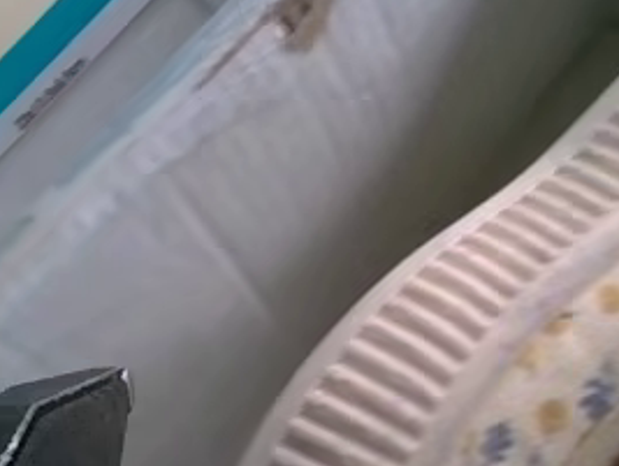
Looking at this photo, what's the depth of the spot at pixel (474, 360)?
The z-distance from the camera to the spot at pixel (474, 360) is 15 centimetres.
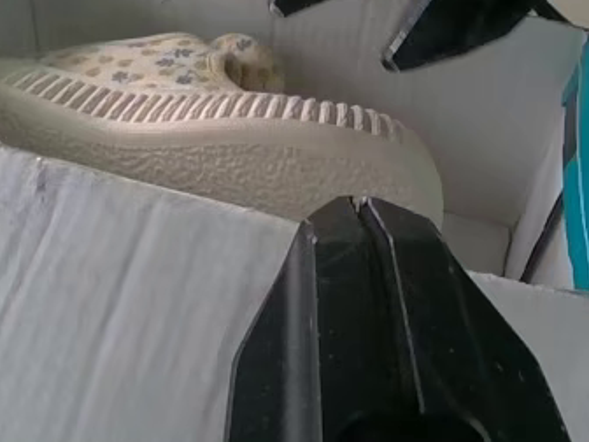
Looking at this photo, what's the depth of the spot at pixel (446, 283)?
The z-distance from the camera to the spot at pixel (446, 283) is 7 centimetres.
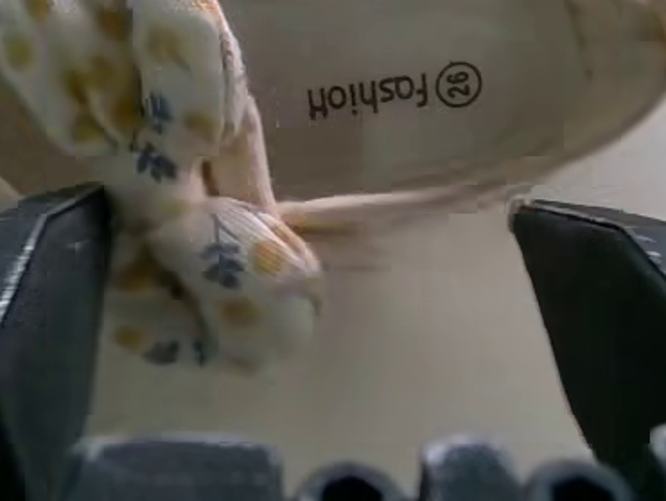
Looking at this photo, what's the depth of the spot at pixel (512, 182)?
The z-distance from the camera to the spot at pixel (512, 182) is 13 centimetres.
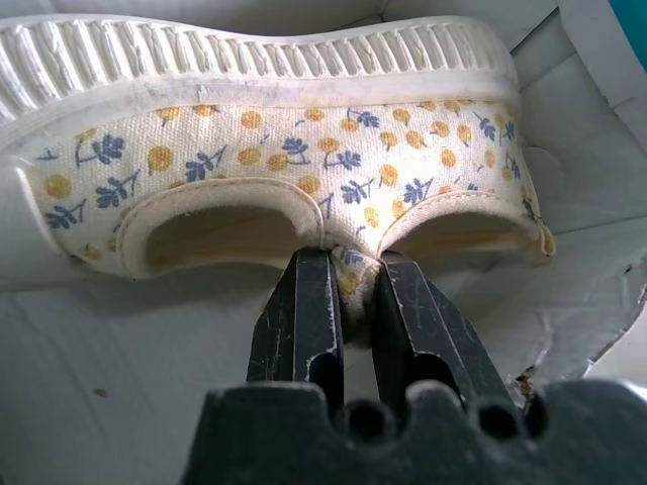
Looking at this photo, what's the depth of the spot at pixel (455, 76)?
The z-distance from the camera to the spot at pixel (455, 76) is 11 centimetres.
